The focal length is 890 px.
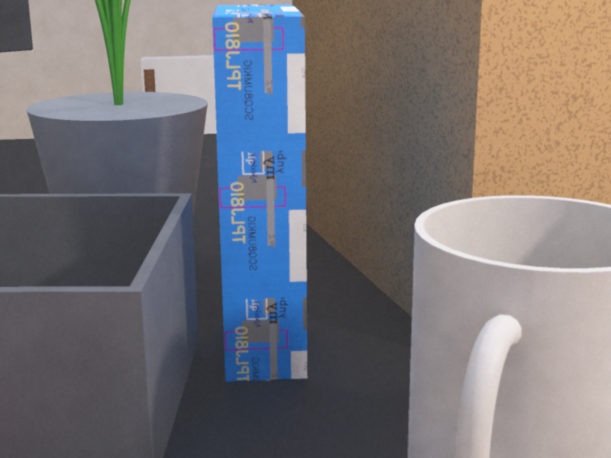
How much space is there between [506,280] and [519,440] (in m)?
0.055

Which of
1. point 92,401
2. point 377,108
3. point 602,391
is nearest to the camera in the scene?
point 602,391

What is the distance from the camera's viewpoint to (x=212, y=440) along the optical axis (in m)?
0.394

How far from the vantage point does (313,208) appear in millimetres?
688

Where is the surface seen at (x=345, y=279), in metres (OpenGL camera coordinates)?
(0.026, -0.033, -0.586)

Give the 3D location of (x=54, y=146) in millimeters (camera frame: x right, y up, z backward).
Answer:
(-159, 52, -565)

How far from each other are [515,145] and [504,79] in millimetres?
34

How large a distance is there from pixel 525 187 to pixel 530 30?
0.252 feet

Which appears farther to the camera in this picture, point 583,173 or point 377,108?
point 377,108

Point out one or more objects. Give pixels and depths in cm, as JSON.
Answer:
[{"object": "box", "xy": [262, 189], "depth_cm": 41.8}]

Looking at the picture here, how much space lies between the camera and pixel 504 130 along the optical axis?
434 mm

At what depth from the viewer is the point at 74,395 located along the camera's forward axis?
34.7 cm

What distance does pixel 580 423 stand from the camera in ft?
0.948

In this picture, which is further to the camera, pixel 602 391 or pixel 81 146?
pixel 81 146

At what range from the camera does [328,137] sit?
63.9cm

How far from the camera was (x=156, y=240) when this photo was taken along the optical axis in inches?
15.46

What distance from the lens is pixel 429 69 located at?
18.54 inches

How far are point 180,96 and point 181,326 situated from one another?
0.250 m
